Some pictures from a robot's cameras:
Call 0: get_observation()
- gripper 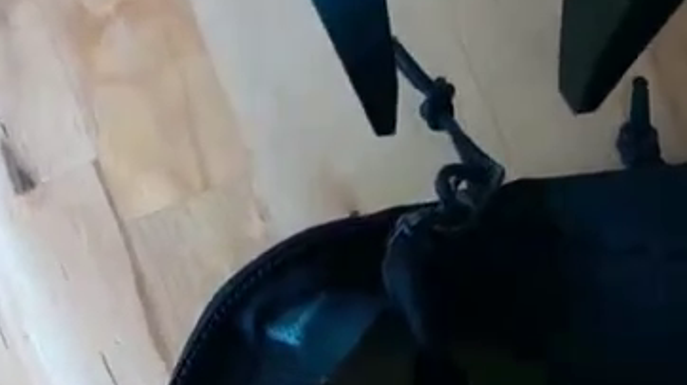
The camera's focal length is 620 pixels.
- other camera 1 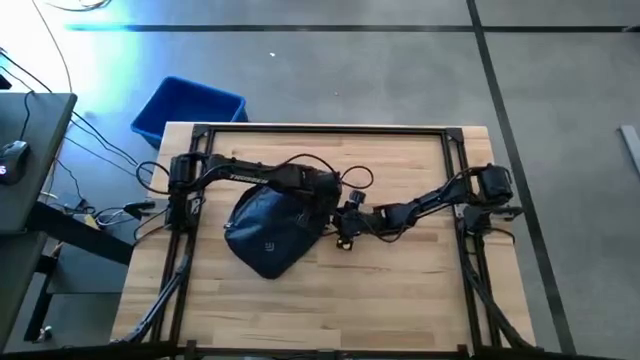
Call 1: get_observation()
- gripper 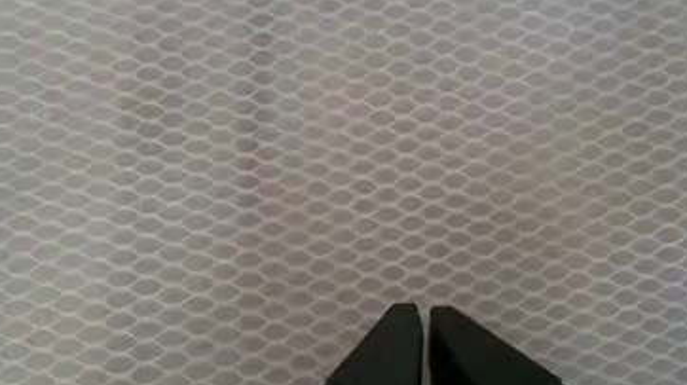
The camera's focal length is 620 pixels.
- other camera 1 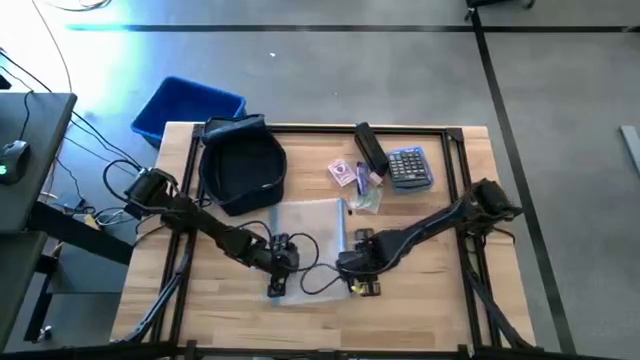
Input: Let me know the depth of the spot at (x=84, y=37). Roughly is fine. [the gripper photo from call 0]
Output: 7 inches
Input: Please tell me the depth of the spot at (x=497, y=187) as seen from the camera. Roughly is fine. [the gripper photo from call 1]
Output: 5 inches
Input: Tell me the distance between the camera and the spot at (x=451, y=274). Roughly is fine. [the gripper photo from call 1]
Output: 5 inches
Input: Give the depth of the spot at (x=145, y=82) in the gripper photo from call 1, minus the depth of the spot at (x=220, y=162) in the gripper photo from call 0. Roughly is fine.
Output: -2 inches
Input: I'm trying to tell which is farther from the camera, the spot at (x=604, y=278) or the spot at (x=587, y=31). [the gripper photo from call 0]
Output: The spot at (x=604, y=278)
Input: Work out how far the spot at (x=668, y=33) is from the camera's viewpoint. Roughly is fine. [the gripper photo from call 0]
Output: 6 inches
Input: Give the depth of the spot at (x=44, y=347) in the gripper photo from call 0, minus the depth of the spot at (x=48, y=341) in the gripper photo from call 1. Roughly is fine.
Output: 3 inches
